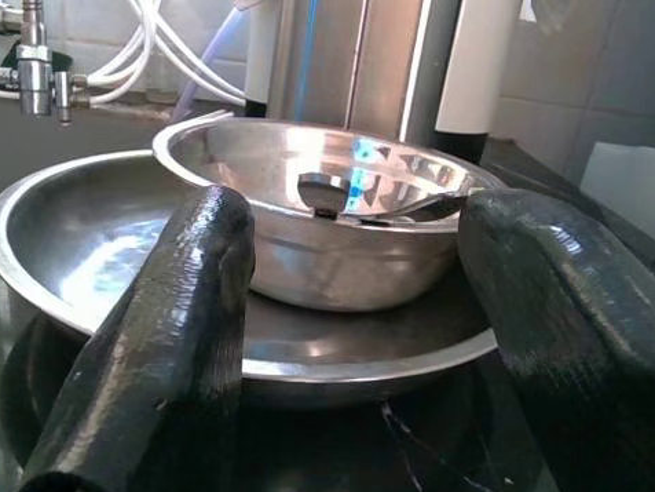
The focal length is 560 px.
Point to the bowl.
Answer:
(326,214)

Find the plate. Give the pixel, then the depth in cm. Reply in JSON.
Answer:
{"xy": [73, 236], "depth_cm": 21.0}

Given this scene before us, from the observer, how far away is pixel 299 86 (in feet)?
1.021

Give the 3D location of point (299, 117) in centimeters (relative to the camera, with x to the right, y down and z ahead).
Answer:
(-1.7, -7.6, 31.6)

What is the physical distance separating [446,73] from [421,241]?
0.650 ft

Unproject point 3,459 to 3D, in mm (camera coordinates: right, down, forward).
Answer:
(-75, 50, 125)

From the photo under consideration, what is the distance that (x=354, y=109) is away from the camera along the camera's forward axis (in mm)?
313

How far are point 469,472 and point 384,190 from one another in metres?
0.134

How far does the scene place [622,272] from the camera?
66 mm

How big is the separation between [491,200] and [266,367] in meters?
0.065

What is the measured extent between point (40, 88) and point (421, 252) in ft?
1.139

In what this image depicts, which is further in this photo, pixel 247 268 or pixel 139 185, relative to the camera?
pixel 139 185

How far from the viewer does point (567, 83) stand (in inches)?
22.02

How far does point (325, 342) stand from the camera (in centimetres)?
18.7

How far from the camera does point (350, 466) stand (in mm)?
138

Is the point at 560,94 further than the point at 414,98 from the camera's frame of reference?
Yes

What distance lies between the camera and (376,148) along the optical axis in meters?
0.257

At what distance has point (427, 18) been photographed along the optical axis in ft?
0.985

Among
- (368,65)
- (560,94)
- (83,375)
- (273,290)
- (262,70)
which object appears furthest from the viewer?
(560,94)
